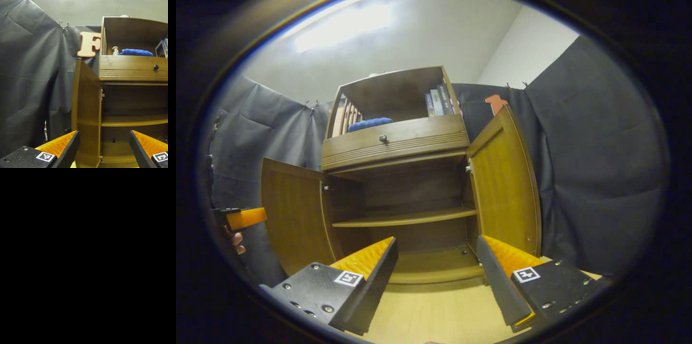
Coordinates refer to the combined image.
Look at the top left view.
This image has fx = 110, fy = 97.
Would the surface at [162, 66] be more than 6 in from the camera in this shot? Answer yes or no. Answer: Yes.
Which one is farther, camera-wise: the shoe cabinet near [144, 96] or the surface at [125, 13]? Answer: surface at [125, 13]
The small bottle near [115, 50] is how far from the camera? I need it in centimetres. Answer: 69.3
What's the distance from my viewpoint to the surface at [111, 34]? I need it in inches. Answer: 30.2
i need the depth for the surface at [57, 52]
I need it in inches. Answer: 32.3
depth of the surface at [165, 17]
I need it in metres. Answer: 1.052
